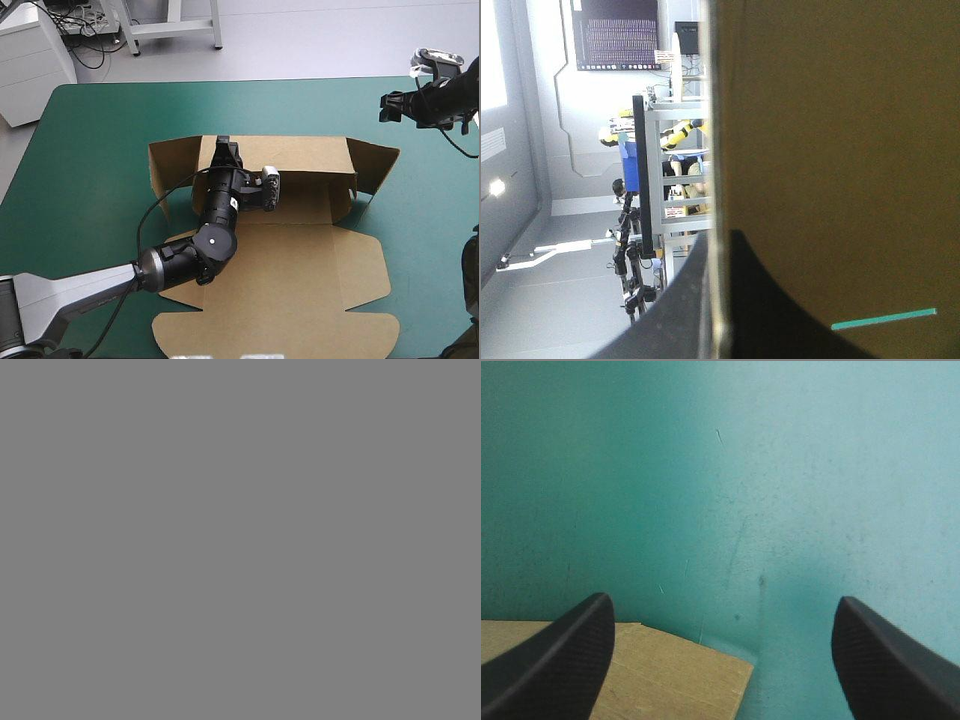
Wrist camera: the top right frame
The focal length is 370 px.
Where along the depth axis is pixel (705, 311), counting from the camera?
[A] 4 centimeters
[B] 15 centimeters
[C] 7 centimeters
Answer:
[C] 7 centimeters
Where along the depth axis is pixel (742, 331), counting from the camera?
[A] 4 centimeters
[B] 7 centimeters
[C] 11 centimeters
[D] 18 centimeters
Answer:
[B] 7 centimeters
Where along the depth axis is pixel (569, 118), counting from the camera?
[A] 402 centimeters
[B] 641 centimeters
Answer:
[A] 402 centimeters
